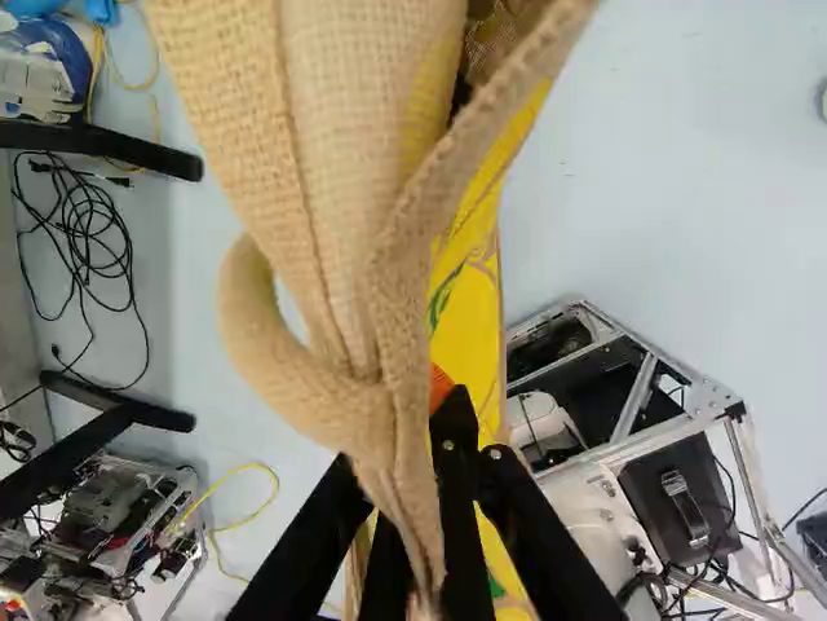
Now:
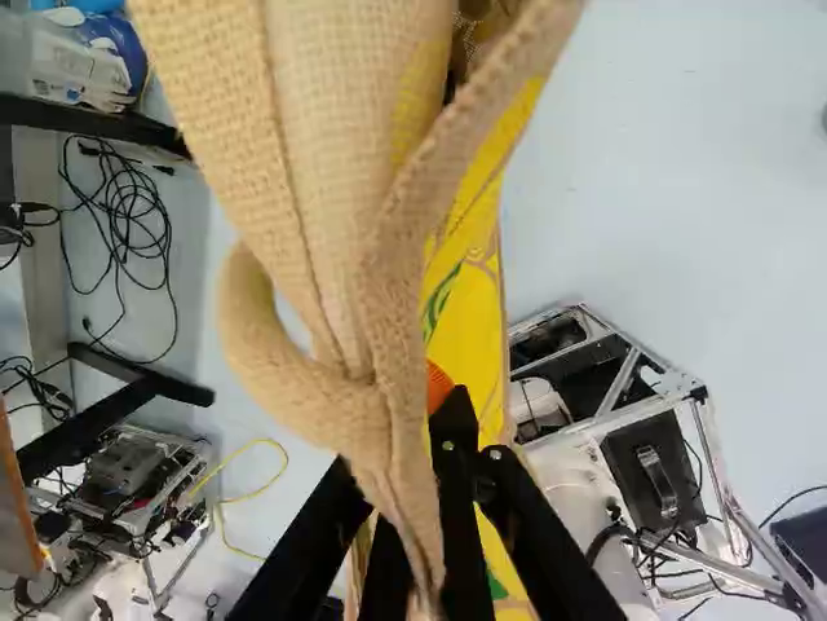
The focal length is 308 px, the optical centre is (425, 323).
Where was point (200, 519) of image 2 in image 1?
[191, 550]
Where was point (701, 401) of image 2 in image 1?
[737, 419]
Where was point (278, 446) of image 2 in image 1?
[267, 470]
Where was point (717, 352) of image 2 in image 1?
[734, 345]
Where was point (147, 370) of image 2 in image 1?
[122, 397]
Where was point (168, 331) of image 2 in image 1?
[140, 355]
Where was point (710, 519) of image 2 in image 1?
[744, 540]
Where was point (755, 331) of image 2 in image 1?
[774, 320]
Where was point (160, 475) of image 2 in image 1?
[142, 509]
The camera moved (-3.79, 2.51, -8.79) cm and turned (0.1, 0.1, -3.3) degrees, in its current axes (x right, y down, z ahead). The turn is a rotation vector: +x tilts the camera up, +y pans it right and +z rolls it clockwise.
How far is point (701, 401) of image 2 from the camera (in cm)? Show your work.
In image 1: (737, 419)
Lens distortion: too large to triangulate
Depth by eye ≈ 47.8 cm
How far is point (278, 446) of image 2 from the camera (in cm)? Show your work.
In image 1: (267, 470)
Lens distortion: small
With the camera's turn undone = (267, 470) rotated by (-0.1, -0.1, 3.3) degrees = (258, 461)
Shift in x = 258 - 278 = -20 px
Pixels from centre = 258 - 425 = -167 px
Depth = (focal length * move right - pixels from centre * move ahead) / shift = (308 * (-3.79) - (-167) * (-8.79)) / (-20) = (-1167.32 - 1467.93) / (-20) = -2635.25 / (-20) = 131.8 cm
